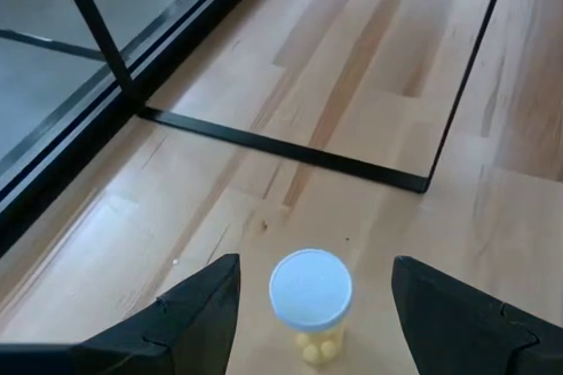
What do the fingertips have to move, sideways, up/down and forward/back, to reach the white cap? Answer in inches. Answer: Travel 0.1 inches to the left, 0.3 inches down and 0.1 inches forward.
